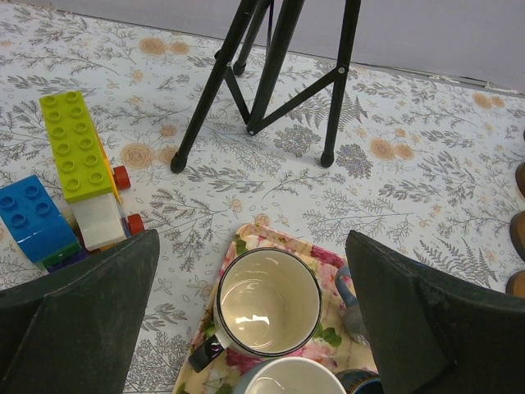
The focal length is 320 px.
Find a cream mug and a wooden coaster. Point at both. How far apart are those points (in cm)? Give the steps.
Cream mug: at (267, 304), depth ~ 34.4 cm
Wooden coaster: at (517, 282), depth ~ 42.7 cm
Gap across the image ~ 33.9 cm
Depth gap = 42.7 - 34.4 = 8.3 cm
Total distance = sqrt(gap across the image**2 + depth gap**2) = sqrt(33.9**2 + 8.3**2) = 34.9 cm
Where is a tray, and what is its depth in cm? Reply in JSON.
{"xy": [330, 348], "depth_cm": 34.2}
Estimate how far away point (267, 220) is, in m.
0.401
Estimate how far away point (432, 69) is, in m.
0.637
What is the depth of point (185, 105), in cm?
45.3
